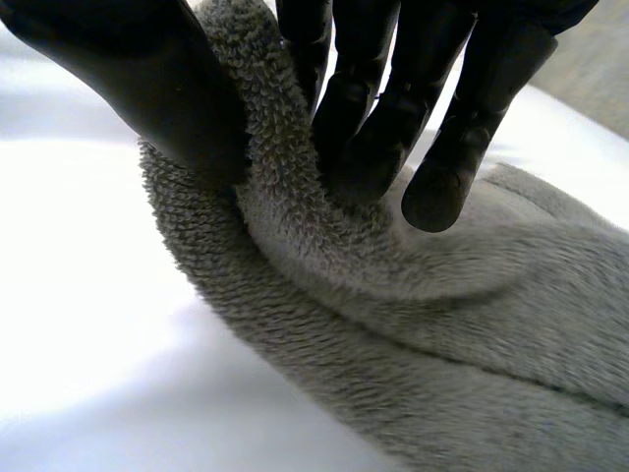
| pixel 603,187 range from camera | 47.2 cm. |
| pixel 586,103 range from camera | 72.4 cm. |
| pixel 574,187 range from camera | 44.8 cm. |
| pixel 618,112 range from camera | 67.5 cm. |
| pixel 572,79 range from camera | 74.6 cm. |
